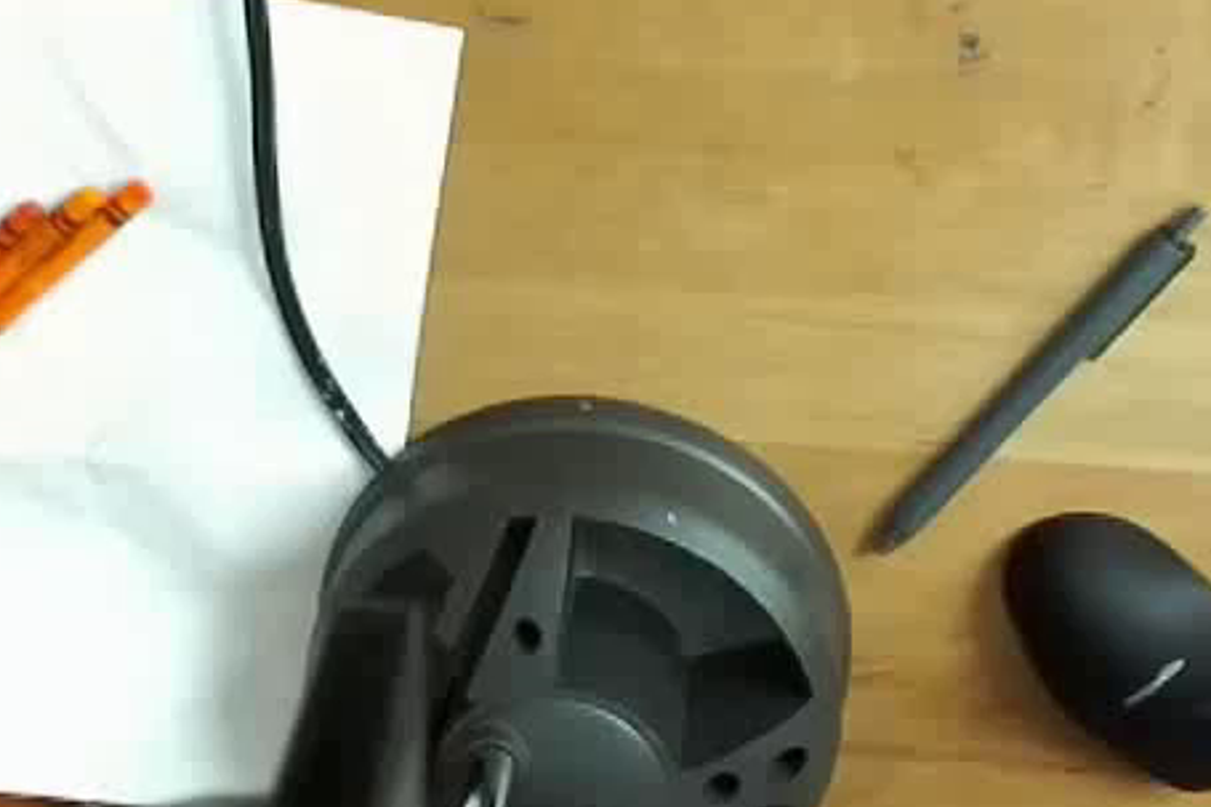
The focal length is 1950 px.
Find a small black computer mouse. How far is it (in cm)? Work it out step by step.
Pixel: (1161, 667)
Edge pixels: (1077, 721), (1208, 581)
Span in the image = √((1208 - 1077)² + (721 - 581)²) = 192 px
Real span ≈ 5.7 cm
Depth = focal length · real span / span in the image = 1950 · 5.7 / 192 = 57.9 cm
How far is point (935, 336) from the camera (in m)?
0.573
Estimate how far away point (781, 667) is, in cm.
55.7
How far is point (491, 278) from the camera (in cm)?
58.0
